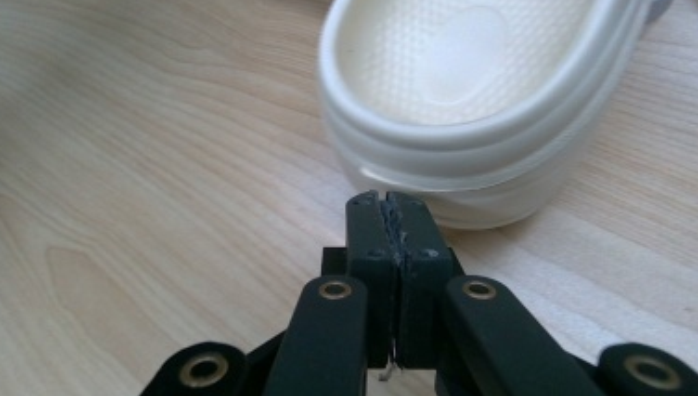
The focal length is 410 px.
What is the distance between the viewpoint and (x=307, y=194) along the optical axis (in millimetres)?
171

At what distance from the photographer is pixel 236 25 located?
22.7cm

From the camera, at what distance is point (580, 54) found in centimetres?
8.8

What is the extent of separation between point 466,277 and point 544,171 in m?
0.04

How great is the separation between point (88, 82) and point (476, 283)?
0.26 m

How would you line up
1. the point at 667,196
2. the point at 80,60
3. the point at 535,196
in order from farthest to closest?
the point at 80,60, the point at 667,196, the point at 535,196

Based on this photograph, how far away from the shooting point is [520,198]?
10.6 centimetres

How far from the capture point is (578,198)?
0.468 ft

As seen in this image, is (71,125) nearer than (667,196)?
No

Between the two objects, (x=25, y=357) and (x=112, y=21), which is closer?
(x=25, y=357)

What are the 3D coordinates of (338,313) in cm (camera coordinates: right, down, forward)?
(-0.2, 1.9, 6.6)

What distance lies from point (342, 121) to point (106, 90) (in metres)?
0.19

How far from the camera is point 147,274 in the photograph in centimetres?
17.5

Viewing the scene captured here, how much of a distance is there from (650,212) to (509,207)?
0.06 meters

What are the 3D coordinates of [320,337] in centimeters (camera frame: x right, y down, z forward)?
(-0.4, 2.1, 6.0)

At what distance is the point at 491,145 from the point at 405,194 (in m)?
0.03

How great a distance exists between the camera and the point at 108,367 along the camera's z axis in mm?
162

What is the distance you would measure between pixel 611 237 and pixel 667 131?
47mm

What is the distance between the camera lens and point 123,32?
9.90 inches

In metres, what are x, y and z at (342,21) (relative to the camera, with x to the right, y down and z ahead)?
(-0.002, -0.053, 0.121)

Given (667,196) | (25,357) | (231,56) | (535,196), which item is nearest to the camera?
(535,196)

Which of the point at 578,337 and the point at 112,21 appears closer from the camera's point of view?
the point at 578,337

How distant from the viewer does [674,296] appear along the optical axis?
123 mm
